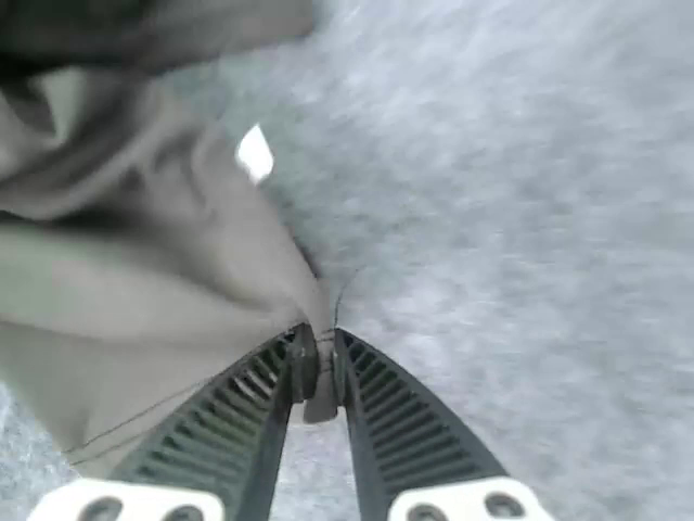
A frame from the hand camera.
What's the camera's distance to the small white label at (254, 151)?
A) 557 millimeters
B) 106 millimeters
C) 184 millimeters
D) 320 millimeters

C) 184 millimeters

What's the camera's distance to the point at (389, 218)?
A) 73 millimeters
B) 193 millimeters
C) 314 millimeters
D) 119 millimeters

B) 193 millimeters

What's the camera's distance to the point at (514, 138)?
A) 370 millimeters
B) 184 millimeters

B) 184 millimeters

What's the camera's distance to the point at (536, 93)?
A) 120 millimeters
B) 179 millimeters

B) 179 millimeters

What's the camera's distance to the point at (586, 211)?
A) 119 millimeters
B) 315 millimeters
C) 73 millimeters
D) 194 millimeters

D) 194 millimeters

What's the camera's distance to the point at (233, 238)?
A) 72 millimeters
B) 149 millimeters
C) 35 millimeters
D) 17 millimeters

B) 149 millimeters

